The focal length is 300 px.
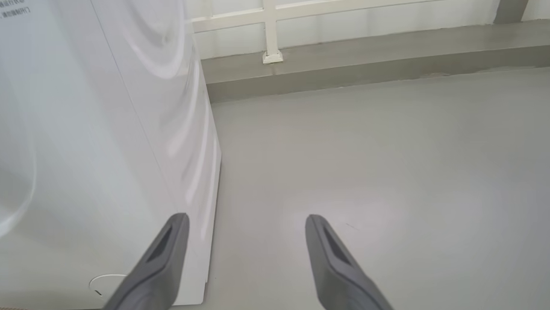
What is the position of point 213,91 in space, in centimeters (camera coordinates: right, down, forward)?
(-21.7, -22.1, 105.6)

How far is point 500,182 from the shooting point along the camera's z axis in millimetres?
663

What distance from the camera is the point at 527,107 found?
88.4cm

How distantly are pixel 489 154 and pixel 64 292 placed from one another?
0.908m

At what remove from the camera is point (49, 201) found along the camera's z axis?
0.285m

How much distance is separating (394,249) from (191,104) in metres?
0.446

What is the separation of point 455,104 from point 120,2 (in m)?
0.919

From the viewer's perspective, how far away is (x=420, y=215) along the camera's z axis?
60.4cm

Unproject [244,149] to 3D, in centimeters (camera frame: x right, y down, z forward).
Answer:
(-8.8, -1.4, 83.9)

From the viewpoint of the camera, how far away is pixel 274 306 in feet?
1.517

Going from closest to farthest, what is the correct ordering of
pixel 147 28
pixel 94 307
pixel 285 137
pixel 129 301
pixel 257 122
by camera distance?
pixel 129 301 < pixel 147 28 < pixel 94 307 < pixel 285 137 < pixel 257 122

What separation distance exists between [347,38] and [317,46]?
0.114m

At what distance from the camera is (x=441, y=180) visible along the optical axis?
68.1cm

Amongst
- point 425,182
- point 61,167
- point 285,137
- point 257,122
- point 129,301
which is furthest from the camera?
point 257,122

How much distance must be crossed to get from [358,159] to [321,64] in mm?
451

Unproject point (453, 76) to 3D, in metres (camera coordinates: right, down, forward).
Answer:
(0.576, -0.248, 1.072)

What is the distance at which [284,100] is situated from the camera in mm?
1064

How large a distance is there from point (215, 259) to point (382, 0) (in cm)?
99.9

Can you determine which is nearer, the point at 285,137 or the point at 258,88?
the point at 285,137

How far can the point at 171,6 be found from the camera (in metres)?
0.472

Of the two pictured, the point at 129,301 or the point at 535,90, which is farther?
the point at 535,90

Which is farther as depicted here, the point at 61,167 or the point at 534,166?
the point at 534,166

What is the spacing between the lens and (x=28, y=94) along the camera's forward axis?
0.222 metres
